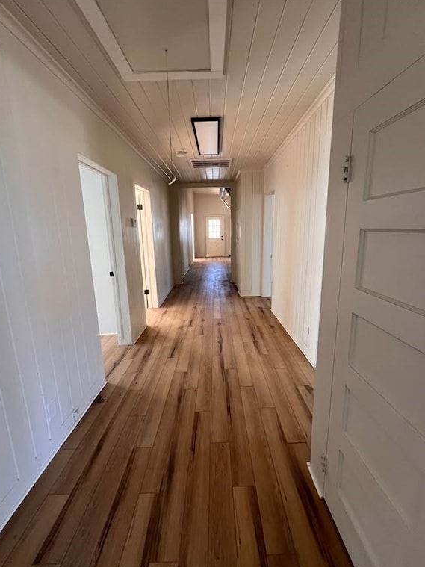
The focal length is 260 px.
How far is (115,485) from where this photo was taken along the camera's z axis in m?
1.47

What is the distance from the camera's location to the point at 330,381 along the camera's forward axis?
4.02 feet

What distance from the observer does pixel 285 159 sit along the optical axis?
350 centimetres

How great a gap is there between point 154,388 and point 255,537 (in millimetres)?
1412

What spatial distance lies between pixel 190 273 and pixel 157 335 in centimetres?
473

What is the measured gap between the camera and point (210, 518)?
128cm

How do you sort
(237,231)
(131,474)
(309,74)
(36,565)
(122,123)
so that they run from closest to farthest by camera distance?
(36,565) < (131,474) < (309,74) < (122,123) < (237,231)

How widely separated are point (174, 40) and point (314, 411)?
231cm

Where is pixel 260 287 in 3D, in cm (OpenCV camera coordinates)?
(100, 8, 535)

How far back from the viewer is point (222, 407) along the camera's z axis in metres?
2.09

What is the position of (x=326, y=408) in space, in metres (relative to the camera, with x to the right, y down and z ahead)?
(0.58, 0.63, 1.28)

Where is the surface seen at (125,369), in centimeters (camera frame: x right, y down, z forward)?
(-93, 91, 272)

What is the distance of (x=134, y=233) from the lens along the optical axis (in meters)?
3.56

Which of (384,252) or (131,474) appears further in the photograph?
(131,474)

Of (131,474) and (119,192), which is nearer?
(131,474)

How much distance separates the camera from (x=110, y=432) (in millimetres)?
1864

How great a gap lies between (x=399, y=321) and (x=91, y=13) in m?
1.99

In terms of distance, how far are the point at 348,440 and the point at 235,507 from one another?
726mm

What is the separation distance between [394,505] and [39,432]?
5.88 feet

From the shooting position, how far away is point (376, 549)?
0.91 m

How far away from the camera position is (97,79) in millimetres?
1938

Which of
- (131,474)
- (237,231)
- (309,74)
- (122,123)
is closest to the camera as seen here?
(131,474)

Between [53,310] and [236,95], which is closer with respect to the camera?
[53,310]
